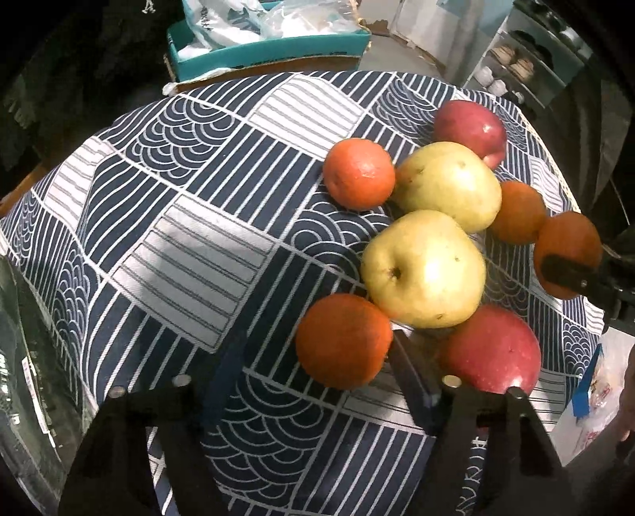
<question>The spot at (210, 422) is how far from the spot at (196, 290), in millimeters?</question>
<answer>Straight-line distance, the spot at (196, 290) to the spot at (210, 422): 75 mm.</answer>
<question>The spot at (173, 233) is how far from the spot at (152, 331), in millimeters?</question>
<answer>Straight-line distance, the spot at (152, 331) to the spot at (173, 233): 58 mm.</answer>
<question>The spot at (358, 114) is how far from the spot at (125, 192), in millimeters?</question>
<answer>Straight-line distance, the spot at (125, 192) to the spot at (358, 114): 195 mm.</answer>
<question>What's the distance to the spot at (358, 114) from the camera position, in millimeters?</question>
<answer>The distance between the lens and the spot at (358, 114) is 180 mm.</answer>
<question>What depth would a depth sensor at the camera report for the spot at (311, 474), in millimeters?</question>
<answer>From where the picture was taken, the spot at (311, 474) is about 101 mm away.</answer>
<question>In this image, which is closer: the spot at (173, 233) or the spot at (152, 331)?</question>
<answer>Of the spot at (173, 233) and the spot at (152, 331), the lower depth value goes to the spot at (152, 331).</answer>
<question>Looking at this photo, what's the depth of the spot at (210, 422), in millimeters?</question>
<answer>The spot at (210, 422) is at a depth of 64 mm.</answer>
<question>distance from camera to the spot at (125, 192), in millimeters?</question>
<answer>In camera coordinates, the spot at (125, 192) has a depth of 121 mm.</answer>
